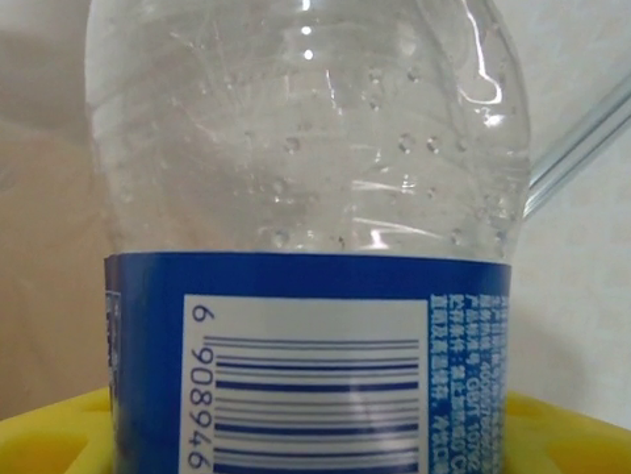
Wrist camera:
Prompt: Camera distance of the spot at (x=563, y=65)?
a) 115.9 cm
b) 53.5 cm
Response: b

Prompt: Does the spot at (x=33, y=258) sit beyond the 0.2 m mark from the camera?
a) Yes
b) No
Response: a

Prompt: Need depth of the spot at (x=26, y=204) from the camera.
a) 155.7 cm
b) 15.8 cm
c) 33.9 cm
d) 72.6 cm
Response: c

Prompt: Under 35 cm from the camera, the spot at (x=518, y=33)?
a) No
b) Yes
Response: a

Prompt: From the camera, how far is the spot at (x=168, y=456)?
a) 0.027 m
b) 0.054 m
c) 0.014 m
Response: b

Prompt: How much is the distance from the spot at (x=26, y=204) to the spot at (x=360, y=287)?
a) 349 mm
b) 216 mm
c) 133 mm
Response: a

